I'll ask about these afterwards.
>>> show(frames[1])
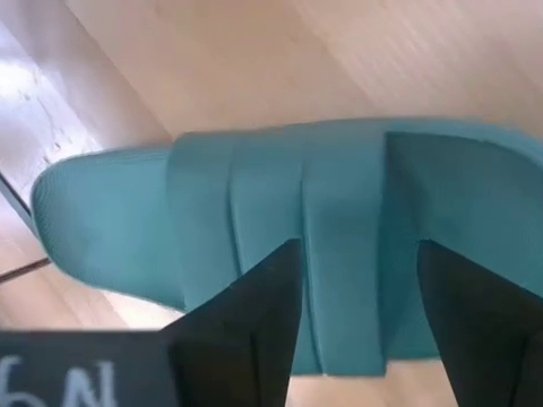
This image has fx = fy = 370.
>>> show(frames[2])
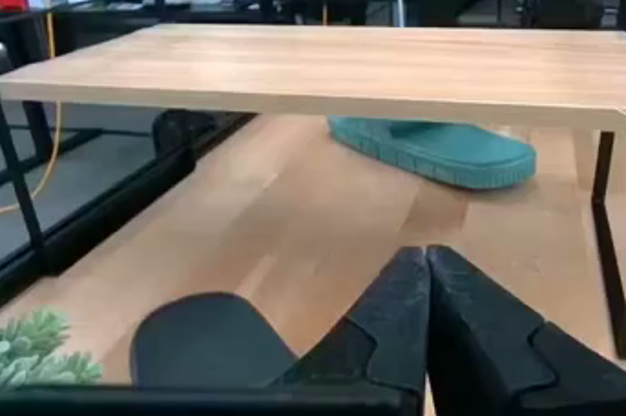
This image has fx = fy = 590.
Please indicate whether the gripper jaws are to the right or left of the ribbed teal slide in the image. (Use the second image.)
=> left
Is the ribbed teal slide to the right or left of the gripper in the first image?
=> left
